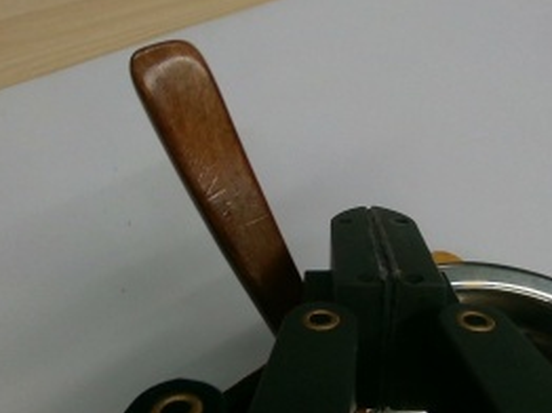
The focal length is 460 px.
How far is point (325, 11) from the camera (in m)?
0.25
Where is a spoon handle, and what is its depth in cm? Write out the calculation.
Pixel: (213, 188)
Edge pixels: (193, 197), (251, 168)
Apparent span = √((251 − 193)² + (197 − 168)²) = 65 px
Actual span ≈ 1.1 cm
Distance from the camera = focal length × actual span / apparent span = 460 × 1.1 / 65 = 7.8 cm
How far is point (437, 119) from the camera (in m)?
0.22
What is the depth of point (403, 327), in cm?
8.2
